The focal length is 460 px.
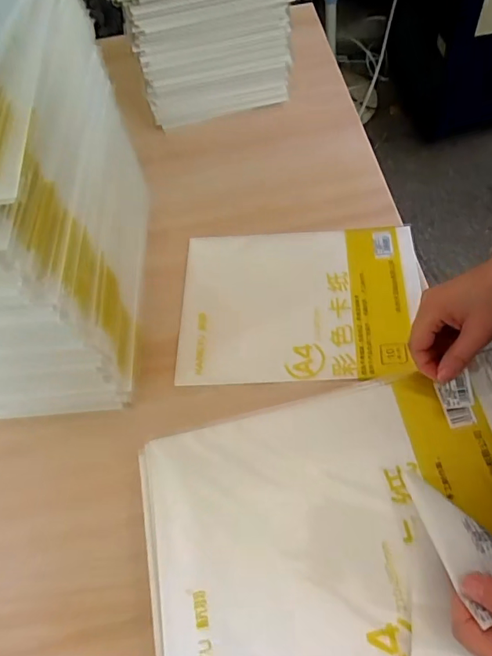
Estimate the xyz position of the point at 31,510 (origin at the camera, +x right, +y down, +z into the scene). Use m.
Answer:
(-0.212, 0.183, 0.506)

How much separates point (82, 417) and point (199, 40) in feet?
1.71

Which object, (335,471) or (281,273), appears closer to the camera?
(335,471)

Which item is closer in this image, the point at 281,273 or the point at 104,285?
the point at 104,285

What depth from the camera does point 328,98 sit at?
728 mm

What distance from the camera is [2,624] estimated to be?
18.49 inches

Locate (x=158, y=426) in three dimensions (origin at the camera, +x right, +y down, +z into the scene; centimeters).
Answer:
(-9.0, 10.5, 52.0)

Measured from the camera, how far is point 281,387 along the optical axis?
519mm

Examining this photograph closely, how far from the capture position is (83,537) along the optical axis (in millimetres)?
487

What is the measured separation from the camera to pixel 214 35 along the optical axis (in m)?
0.63

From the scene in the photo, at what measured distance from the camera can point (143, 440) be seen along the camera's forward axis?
51.8 cm

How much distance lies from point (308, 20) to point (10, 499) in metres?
0.89

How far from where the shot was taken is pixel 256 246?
1.995 ft

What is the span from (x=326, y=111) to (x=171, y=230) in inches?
12.77

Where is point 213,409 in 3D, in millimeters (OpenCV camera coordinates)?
(-32, 89, 521)

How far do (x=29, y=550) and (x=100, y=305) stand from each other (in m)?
0.25

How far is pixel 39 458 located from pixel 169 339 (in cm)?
18.3

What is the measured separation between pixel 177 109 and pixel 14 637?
676mm

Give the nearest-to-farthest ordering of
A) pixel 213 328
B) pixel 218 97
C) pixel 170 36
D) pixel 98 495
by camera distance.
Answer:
pixel 98 495 → pixel 213 328 → pixel 170 36 → pixel 218 97

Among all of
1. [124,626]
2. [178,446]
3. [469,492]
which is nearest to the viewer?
[469,492]

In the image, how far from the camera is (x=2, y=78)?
1.086 ft

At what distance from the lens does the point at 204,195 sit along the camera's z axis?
671 millimetres
